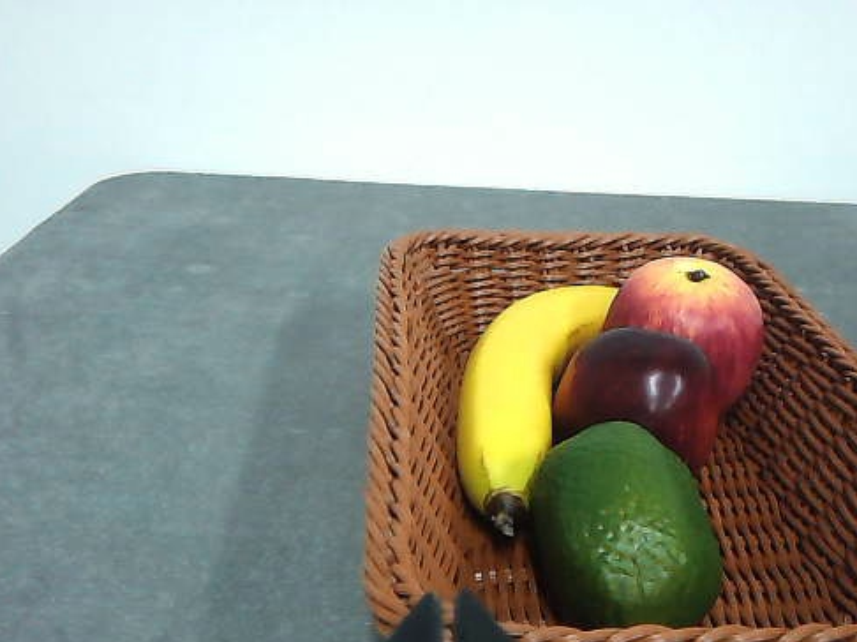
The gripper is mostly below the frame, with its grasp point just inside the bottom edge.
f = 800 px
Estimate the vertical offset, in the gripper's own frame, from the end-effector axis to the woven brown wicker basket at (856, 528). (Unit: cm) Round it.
6 centimetres down
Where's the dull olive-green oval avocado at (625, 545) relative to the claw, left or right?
right
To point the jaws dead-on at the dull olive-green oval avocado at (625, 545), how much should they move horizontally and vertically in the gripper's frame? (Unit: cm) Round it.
5 centimetres right, 5 centimetres down
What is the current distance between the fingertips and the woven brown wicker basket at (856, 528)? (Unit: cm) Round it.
about 22 centimetres
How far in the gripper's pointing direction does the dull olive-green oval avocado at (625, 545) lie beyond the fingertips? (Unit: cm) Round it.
about 11 centimetres
